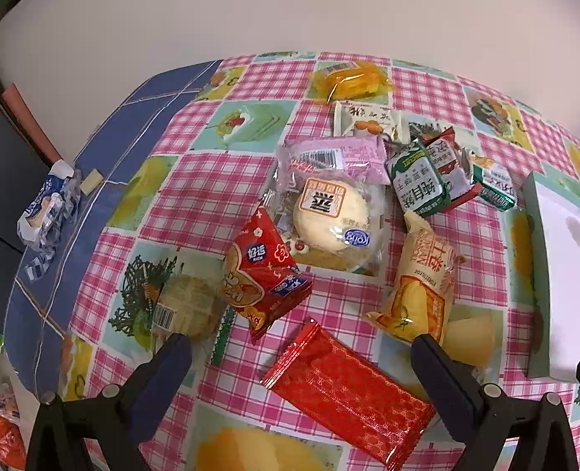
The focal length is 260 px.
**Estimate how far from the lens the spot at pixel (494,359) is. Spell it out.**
six inches

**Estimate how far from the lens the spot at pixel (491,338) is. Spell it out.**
five inches

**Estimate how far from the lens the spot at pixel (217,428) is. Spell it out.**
six inches

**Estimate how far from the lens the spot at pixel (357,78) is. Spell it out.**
eleven inches

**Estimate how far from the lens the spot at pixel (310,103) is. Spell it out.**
thirteen inches

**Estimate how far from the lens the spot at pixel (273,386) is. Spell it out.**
six inches

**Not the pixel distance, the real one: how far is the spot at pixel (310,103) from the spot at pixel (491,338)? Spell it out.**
thirteen inches

